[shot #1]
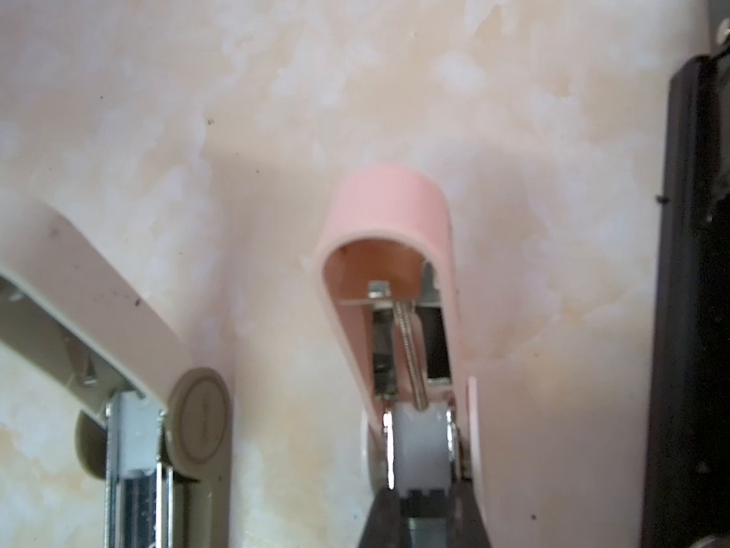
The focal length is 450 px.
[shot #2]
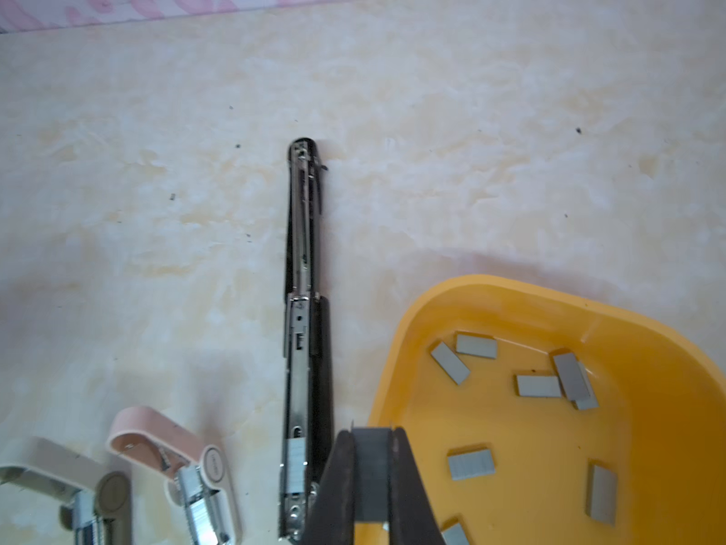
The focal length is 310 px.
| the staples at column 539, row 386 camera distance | 19.9 centimetres. |
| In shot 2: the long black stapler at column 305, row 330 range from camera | 21.3 centimetres. |
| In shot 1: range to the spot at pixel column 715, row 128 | 10.4 centimetres. |
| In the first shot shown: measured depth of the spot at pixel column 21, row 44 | 19.7 centimetres. |
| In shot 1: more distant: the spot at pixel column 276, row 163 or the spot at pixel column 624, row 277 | The spot at pixel column 276, row 163. |
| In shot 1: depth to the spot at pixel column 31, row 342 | 10.4 centimetres. |
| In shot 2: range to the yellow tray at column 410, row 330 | 17.4 centimetres. |
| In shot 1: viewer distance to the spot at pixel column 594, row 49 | 13.3 centimetres. |
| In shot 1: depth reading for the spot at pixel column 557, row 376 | 11.7 centimetres. |
